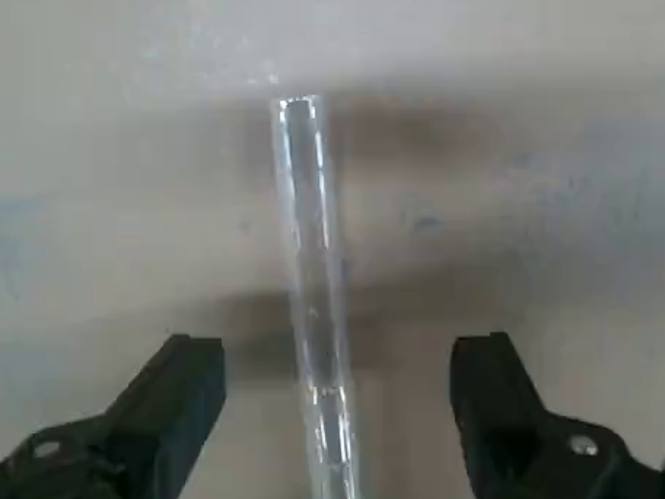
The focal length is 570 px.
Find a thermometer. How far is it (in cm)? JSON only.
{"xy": [311, 296], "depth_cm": 19.7}
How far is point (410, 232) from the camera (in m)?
0.194
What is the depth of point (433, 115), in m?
0.188
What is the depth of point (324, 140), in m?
0.188
